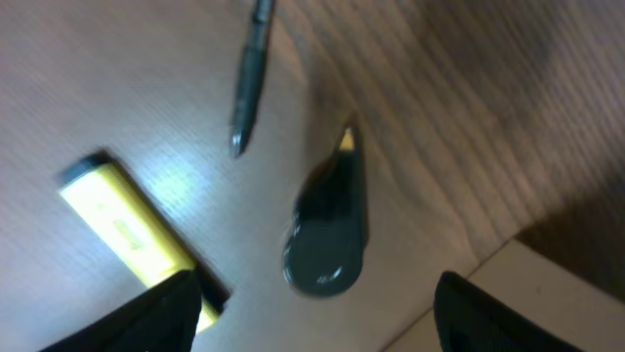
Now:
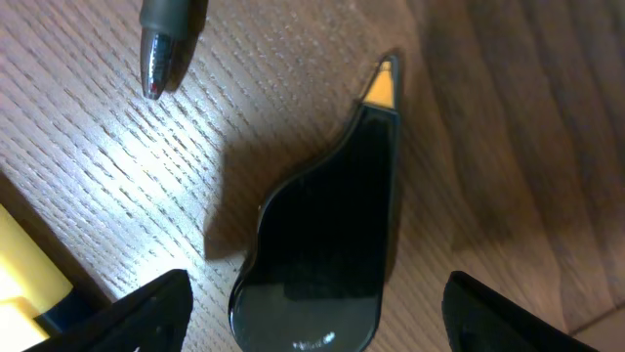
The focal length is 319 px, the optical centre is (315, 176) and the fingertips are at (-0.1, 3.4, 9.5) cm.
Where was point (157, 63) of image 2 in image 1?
[238, 142]
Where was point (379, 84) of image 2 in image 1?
[345, 139]
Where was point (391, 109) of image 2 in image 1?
[352, 150]
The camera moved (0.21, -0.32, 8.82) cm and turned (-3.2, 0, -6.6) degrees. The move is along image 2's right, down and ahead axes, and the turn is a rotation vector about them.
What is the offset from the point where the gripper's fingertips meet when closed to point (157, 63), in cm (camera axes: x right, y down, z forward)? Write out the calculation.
In image 1: (238, 142)
Lens distortion: small
With the camera's turn undone = (238, 142) rotated by (3.2, 0, 6.6) degrees = (243, 115)
Shift in x = 243 - 157 = 86 px
Pixels from centre = 243 - 315 = -72 px
Depth = (focal length × move right - pixels from centre × move ahead) / shift = (319 × 0.21 - (-72) × 8.82) / 86 = (66.99 - (-635.04)) / 86 = 702.03 / 86 = 8.2 cm
Right of the camera = (x - centre x) × depth / focal length = (157 - 315) × 8.2 / 319 = -4.1 cm
Down from the camera = (y - centre y) × depth / focal length = (63 - 176) × 8.2 / 319 = -2.9 cm
Offset = (right, down, depth) - fingertips = (-4.1, -2.9, 8.2) - (-0.1, 3.4, 9.5) = (-4.0, -6.3, -1.3) cm
Between the fingers? no
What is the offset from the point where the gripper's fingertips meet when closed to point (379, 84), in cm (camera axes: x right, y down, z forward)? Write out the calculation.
In image 1: (345, 139)
Lens distortion: small
With the camera's turn undone = (345, 139) rotated by (3.2, 0, 6.6) degrees = (350, 125)
Shift in y = 125 - 84 = 41 px
Pixels from centre = 125 - 176 = -51 px
Depth = (focal length × move down - pixels from centre × move ahead) / shift = (319 × (-0.32) - (-51) × 8.82) / 41 = (-102.08 - (-449.82)) / 41 = 347.74 / 41 = 8.5 cm
Right of the camera = (x - centre x) × depth / focal length = (379 - 315) × 8.5 / 319 = 1.7 cm
Down from the camera = (y - centre y) × depth / focal length = (84 - 176) × 8.5 / 319 = -2.5 cm
Offset = (right, down, depth) - fingertips = (1.7, -2.5, 8.5) - (-0.1, 3.4, 9.5) = (1.8, -5.9, -1.0) cm
Between the fingers? no
